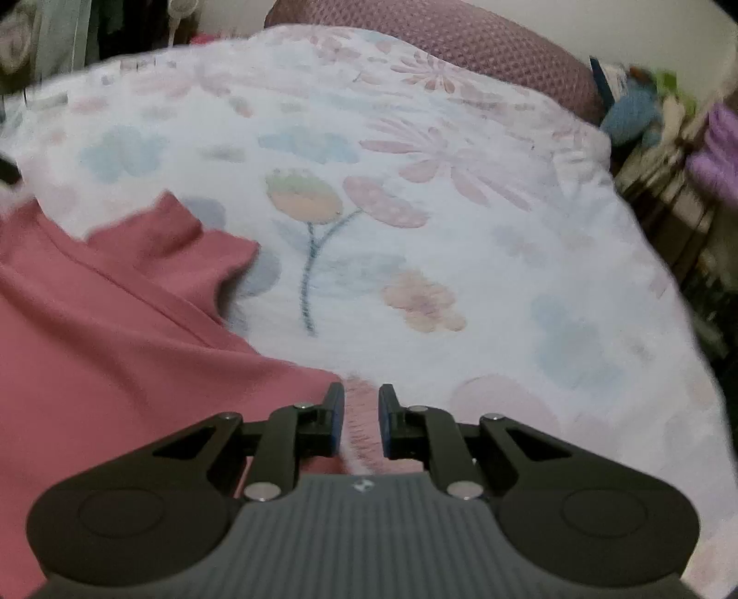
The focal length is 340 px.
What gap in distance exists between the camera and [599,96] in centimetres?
118.8

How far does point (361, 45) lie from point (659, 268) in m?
1.36

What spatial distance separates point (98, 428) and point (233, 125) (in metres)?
0.48

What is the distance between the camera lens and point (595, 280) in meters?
0.44

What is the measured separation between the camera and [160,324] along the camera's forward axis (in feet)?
0.57

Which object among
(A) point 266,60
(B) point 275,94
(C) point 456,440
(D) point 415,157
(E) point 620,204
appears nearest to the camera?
(C) point 456,440

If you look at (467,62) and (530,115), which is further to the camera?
(467,62)

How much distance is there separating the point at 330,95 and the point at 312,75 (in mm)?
268

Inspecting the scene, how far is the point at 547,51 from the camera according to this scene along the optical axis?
1.18m

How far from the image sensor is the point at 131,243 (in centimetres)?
23.1

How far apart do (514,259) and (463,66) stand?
145.1 cm

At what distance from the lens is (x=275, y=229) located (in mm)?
302

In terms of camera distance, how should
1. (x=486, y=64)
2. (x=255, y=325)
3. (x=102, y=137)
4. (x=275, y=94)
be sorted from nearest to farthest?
(x=255, y=325), (x=102, y=137), (x=275, y=94), (x=486, y=64)

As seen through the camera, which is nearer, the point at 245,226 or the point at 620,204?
the point at 245,226

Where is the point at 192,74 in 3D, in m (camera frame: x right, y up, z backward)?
(-0.434, 0.591, -0.639)

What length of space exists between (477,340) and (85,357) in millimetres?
287

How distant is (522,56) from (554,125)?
0.55 m

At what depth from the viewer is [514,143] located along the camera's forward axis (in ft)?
2.85

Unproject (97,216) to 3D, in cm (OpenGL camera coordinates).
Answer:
(-26.5, 9.3, -25.8)

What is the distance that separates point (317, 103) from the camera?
2.031 feet

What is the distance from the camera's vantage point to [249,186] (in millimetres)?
336

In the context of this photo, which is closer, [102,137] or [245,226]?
[245,226]

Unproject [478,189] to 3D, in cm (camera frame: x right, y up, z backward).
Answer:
(17.9, 19.5, -51.2)
